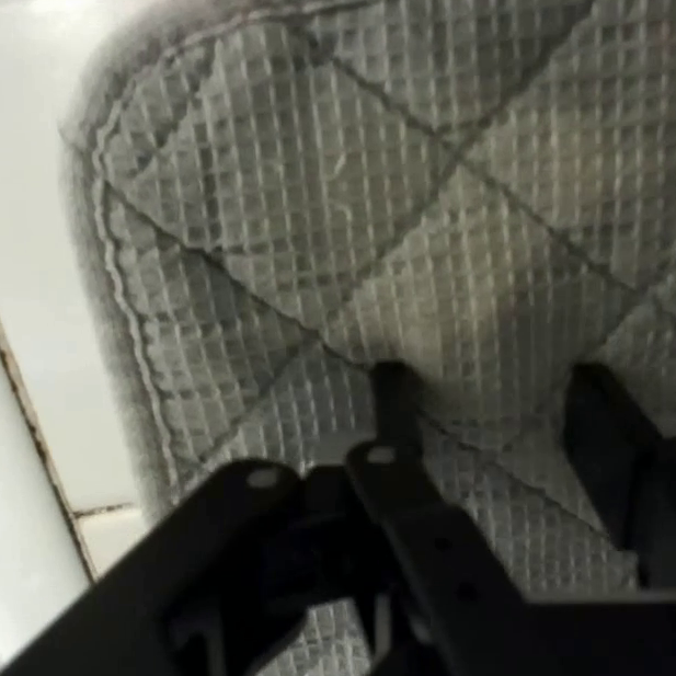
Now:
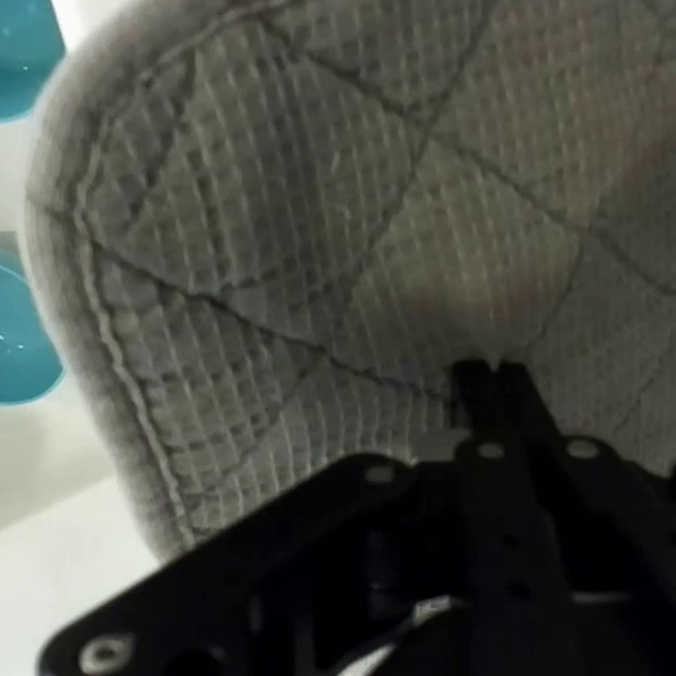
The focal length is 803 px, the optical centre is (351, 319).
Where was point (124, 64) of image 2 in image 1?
moved
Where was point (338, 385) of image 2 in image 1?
moved
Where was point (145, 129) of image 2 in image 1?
moved
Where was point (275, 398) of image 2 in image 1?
moved
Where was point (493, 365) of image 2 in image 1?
moved
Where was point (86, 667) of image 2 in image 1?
on the gripper
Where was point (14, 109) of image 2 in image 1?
out of view
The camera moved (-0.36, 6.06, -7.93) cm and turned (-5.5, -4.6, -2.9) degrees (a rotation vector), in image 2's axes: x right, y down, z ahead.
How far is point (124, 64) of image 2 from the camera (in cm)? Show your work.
Match in image 1: it moved, so can't triangulate
Estimated depth ≈ 11.9 cm
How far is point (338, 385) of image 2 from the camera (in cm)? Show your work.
Match in image 1: it moved, so can't triangulate
Estimated depth ≈ 15.6 cm
